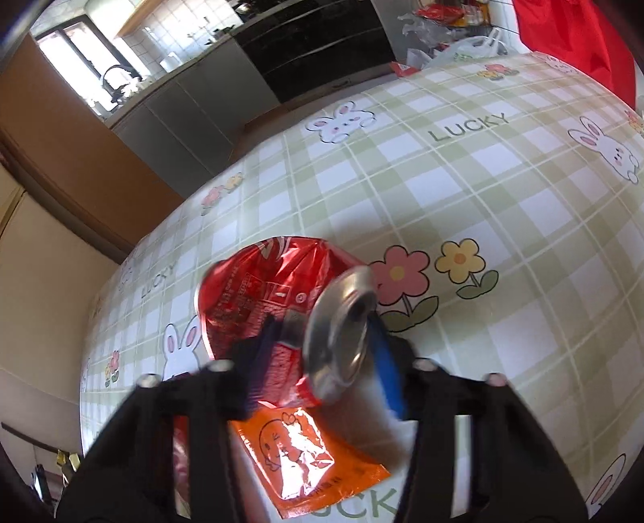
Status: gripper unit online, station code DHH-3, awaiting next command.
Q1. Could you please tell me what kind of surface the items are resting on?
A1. They are on a table covered with a green-and-white checked cloth decorated with rabbits and flowers.

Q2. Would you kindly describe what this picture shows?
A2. A black gripper reaches over a checked tablecloth toward a shiny metal object and some red and orange packaging, with kitchen cabinets in the background.

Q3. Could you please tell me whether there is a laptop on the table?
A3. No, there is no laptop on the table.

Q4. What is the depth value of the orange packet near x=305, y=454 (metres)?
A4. 0.099 metres

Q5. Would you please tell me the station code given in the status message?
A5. The station code is DHH-3.

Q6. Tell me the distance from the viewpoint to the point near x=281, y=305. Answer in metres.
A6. 0.126 metres

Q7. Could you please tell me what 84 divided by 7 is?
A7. It is 12.

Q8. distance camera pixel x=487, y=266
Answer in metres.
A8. 0.122 metres

